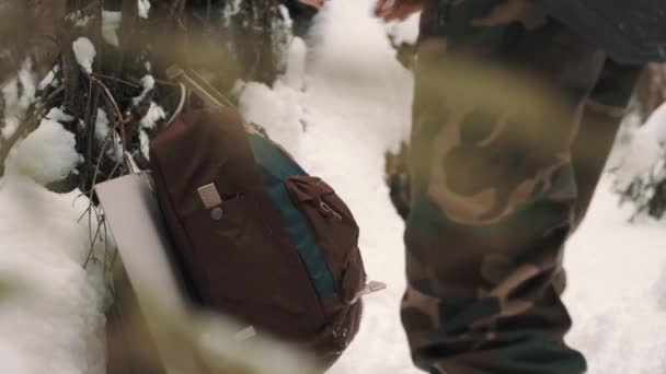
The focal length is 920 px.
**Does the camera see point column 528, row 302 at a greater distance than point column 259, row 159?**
nope

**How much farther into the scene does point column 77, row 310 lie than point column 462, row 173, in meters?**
0.41 m

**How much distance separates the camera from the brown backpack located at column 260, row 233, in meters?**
1.40 m

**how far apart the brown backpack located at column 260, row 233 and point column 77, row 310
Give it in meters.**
0.29 m

